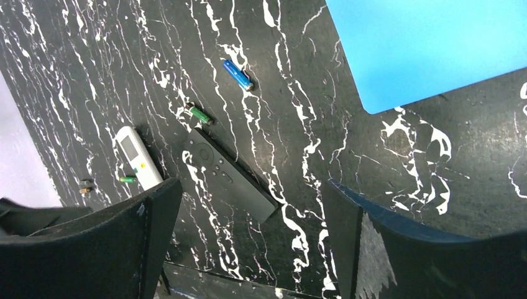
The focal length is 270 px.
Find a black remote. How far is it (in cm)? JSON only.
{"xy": [211, 158], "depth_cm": 35.0}
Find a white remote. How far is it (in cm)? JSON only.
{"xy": [132, 146], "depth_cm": 42.5}
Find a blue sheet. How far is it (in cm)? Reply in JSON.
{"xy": [427, 47], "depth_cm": 20.1}
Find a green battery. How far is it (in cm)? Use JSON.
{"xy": [196, 112], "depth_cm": 34.4}
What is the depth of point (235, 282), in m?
0.433
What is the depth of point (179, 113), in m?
0.373
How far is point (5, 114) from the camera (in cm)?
67.3
